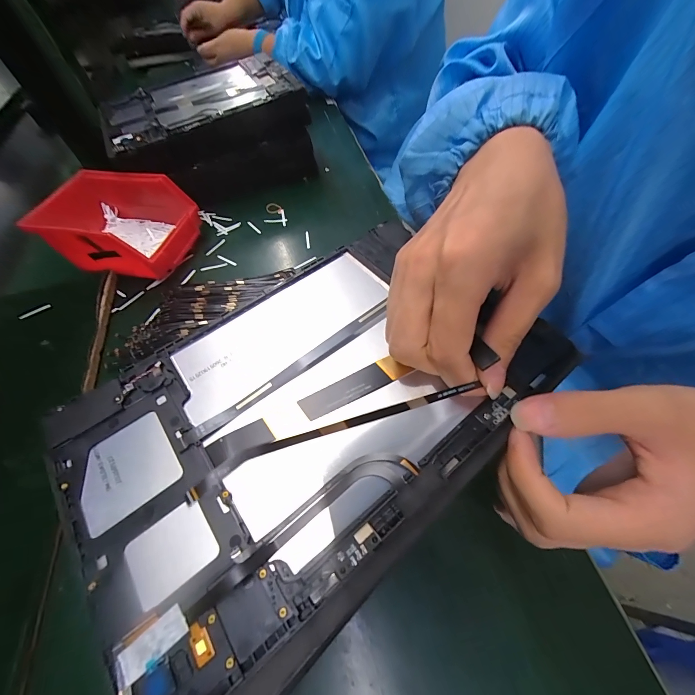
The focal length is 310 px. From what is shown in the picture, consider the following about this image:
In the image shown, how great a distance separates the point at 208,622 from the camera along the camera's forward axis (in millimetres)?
112

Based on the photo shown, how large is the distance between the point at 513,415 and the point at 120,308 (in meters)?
0.400

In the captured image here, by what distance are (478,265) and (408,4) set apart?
2.287 feet

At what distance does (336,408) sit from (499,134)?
16.8cm

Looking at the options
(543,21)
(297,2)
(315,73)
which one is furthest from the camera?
(297,2)

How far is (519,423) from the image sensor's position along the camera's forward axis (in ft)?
0.462

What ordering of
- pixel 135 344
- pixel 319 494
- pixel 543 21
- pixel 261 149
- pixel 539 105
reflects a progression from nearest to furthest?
pixel 319 494, pixel 539 105, pixel 543 21, pixel 135 344, pixel 261 149

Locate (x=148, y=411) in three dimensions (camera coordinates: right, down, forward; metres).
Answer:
(-0.102, 0.033, 0.160)

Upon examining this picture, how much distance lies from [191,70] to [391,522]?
1291 millimetres

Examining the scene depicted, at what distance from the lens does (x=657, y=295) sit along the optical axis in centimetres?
19.5

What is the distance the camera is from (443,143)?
183 mm

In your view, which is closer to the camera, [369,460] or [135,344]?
[369,460]

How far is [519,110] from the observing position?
0.163 m

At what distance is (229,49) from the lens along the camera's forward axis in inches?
24.98

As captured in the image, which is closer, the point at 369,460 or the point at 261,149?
the point at 369,460

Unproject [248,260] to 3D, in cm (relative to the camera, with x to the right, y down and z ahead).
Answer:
(-12.0, -10.5, 37.8)

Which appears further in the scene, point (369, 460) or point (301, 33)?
point (301, 33)

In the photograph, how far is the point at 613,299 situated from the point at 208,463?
0.282 metres

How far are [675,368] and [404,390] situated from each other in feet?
0.675

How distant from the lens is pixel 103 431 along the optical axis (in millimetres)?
154

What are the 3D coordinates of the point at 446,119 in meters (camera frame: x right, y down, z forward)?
(0.058, -0.133, 0.182)

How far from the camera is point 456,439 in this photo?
0.142 meters

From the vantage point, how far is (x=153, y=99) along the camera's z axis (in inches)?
16.95
